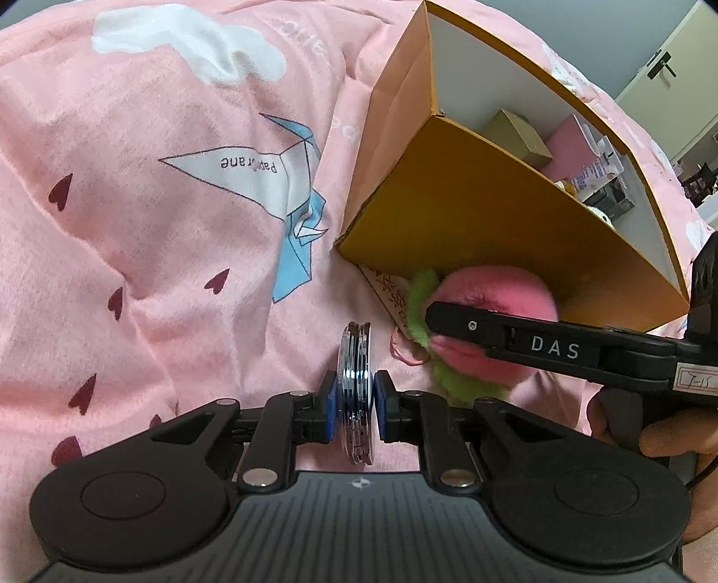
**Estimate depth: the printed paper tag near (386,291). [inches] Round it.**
I'd say 8 in.

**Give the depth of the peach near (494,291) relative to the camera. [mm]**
It's roughly 170 mm from the lens.

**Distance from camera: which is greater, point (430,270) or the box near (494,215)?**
Point (430,270) is further away.

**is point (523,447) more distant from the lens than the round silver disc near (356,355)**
no

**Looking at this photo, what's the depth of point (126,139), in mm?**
Close to 104 mm.

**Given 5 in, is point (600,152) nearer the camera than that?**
no

